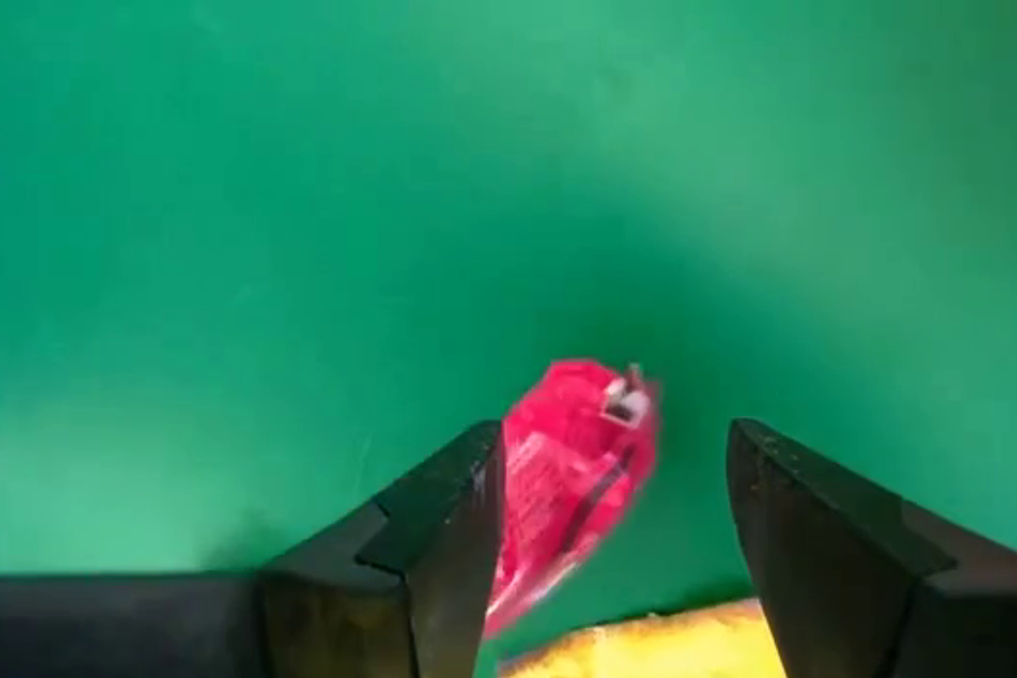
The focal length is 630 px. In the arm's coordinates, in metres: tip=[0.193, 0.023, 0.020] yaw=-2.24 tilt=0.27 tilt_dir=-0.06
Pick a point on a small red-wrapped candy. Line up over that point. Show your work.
Small red-wrapped candy: pixel (573, 472)
Where the gripper would land: (626, 419)
Gap right in the image ~ -0.011 m
Gap up in the image ~ -0.010 m
Image right, in the arm's axes = (cos(yaw), sin(yaw)) = (cos(-2.24), sin(-2.24)) = (-0.620, -0.784)
Image up, in the arm's axes = (-sin(yaw), cos(yaw)) = (0.784, -0.620)
Move = gap right * image right + gap up * image up = -0.011 * (-0.620, -0.784) + (-0.010) * (0.784, -0.620) = (-0.001, 0.015) m
Goal = tip + move = (0.193, 0.023) + (-0.001, 0.015) = (0.192, 0.038) m
Distance to move = sqrt((-0.001)**2 + 0.015**2) = 0.015 m
Already lined up (within 0.02 m)? 0.015 < 0.02, so yes
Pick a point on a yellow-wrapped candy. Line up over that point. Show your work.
Yellow-wrapped candy: pixel (650, 651)
Where the gripper would land: (626, 419)
Gap right in the image ~ 0.006 m
Gap up in the image ~ -0.054 m
Image right, in the arm's axes = (cos(yaw), sin(yaw)) = (cos(-2.24), sin(-2.24)) = (-0.620, -0.784)
Image up, in the arm's axes = (-sin(yaw), cos(yaw)) = (0.784, -0.620)
Move = gap right * image right + gap up * image up = 0.006 * (-0.620, -0.784) + (-0.054) * (0.784, -0.620) = (-0.046, 0.029) m
Goal = tip + move = (0.193, 0.023) + (-0.046, 0.029) = (0.147, 0.052) m
Distance to move = sqrt((-0.046)**2 + 0.029**2) = 0.054 m
Already lined up (within 0.02 m)? 0.054 >= 0.02, so no
